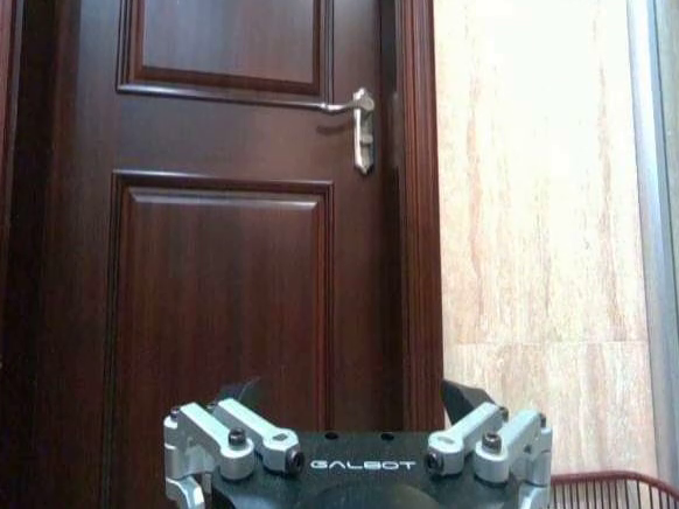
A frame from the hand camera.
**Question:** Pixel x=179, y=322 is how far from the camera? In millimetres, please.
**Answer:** 742 mm

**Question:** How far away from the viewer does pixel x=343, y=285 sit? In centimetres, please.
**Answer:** 82.1 cm

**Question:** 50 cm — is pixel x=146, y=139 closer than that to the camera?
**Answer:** No

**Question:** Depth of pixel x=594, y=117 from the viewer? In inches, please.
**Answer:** 34.3 in

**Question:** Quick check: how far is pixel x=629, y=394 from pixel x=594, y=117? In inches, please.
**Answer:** 18.3 in

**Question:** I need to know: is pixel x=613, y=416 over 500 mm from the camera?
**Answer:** Yes

